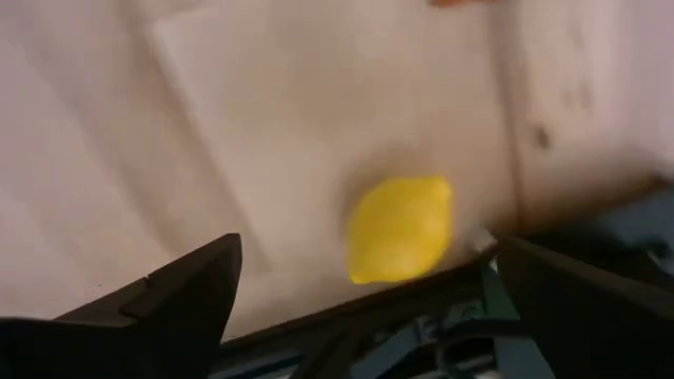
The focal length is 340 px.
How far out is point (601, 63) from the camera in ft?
0.52

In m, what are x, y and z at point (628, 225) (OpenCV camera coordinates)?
(0.148, 0.017, 0.170)

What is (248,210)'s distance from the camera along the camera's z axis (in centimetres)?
17.5

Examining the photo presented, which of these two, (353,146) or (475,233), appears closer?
(353,146)

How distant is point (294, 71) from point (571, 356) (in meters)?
0.14

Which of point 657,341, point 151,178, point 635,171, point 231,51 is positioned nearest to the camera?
point 657,341

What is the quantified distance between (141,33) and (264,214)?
9.6cm

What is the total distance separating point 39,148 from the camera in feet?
0.50

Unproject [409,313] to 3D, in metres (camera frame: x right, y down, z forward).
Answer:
(0.040, 0.065, 0.183)

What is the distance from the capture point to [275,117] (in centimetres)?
15.5

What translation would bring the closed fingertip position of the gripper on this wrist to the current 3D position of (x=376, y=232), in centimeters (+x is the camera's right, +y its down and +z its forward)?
(0.9, 0.1, 5.2)

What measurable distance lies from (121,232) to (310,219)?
0.319ft

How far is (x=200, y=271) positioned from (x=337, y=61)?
0.11 meters

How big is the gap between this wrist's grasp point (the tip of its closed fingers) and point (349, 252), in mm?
78

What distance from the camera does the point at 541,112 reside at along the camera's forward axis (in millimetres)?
166

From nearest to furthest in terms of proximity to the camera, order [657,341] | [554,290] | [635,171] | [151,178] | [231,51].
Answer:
1. [657,341]
2. [554,290]
3. [231,51]
4. [151,178]
5. [635,171]

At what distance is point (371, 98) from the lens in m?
0.16

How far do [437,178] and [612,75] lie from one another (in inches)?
3.73

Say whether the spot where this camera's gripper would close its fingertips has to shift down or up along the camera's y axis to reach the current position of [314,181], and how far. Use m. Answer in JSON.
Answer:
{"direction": "up", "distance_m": 0.023}

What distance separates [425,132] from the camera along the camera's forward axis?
0.17m

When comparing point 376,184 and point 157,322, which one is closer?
point 157,322

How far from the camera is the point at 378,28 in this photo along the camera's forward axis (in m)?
0.14

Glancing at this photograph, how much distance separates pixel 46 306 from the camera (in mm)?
192

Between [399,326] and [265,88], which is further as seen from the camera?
[399,326]

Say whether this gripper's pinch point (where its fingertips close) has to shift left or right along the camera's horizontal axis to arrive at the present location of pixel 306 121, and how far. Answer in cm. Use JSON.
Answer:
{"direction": "left", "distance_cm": 2.3}

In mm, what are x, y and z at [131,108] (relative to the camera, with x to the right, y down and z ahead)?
(-89, -36, 148)

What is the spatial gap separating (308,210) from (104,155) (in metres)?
0.10
